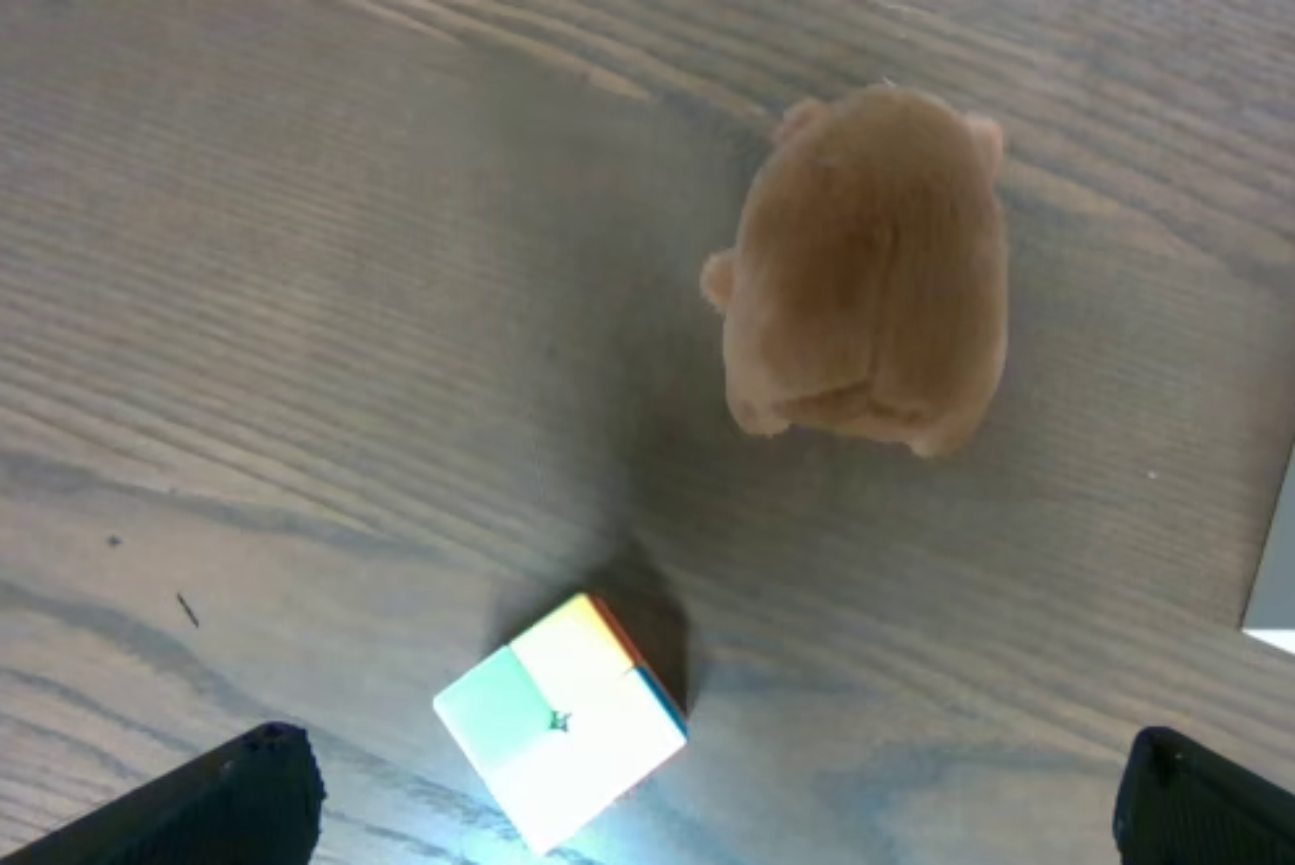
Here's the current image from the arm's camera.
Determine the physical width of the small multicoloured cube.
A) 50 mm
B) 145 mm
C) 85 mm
A) 50 mm
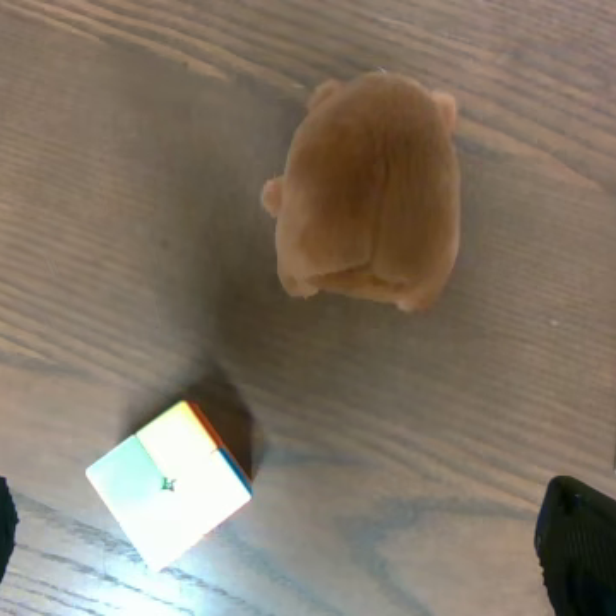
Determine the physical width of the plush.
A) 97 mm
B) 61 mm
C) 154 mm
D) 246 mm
A) 97 mm
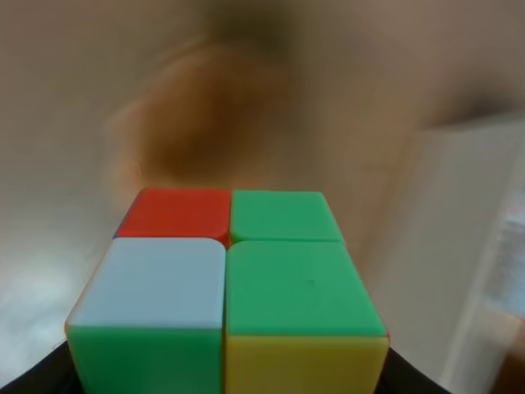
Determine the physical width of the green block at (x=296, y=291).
24 mm
